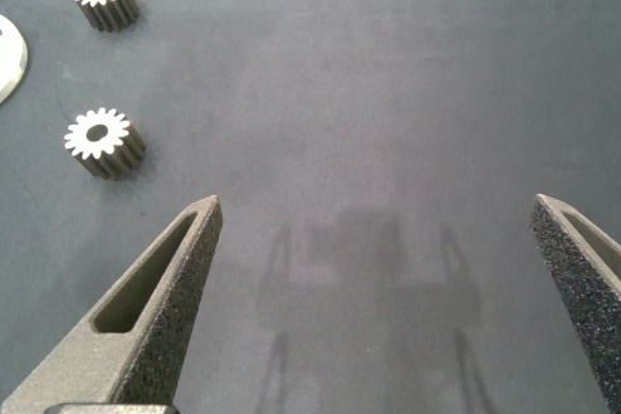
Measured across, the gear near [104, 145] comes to 5cm.
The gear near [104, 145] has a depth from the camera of 26cm.
